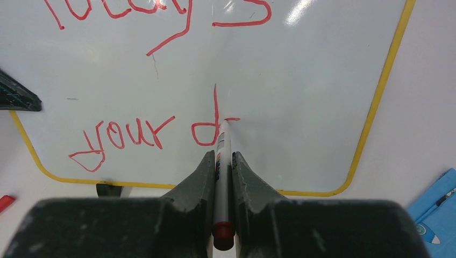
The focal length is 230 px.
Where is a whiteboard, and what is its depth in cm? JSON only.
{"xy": [122, 62], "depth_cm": 21.0}
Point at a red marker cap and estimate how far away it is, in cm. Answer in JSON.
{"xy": [223, 231], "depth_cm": 8.3}
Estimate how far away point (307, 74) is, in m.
0.204
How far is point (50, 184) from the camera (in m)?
0.298
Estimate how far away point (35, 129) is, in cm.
25.3
